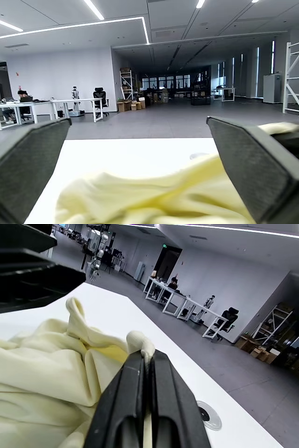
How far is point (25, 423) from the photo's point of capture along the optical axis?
120mm

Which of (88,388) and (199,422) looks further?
(88,388)

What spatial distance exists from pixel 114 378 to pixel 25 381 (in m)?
0.098

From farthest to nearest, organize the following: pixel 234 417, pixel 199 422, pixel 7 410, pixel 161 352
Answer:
pixel 234 417
pixel 7 410
pixel 161 352
pixel 199 422

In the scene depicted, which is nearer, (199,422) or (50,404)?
(199,422)

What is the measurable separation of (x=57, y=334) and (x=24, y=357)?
0.142 feet

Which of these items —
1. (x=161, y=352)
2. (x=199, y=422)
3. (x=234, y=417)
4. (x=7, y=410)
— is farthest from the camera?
(x=234, y=417)

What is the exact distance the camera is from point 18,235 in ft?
0.409

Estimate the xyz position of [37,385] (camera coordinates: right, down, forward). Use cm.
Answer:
(-9.3, 3.4, 11.8)

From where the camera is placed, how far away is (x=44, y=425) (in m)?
0.124

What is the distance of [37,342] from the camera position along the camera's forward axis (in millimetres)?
146

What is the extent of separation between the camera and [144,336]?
9.3cm

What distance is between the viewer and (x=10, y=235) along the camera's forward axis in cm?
12.0

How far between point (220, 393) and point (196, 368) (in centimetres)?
8.6

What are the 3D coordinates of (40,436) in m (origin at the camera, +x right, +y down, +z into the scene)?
(-0.093, 0.079, 0.120)

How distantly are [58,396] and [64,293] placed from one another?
87 mm

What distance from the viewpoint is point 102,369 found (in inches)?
5.07

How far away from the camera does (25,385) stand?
11.6 centimetres

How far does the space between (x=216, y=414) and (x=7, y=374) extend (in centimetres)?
30.9

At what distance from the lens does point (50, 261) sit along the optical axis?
0.078 metres

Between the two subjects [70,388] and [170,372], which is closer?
[170,372]

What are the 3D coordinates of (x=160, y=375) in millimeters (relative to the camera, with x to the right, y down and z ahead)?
(5, 15, 67)
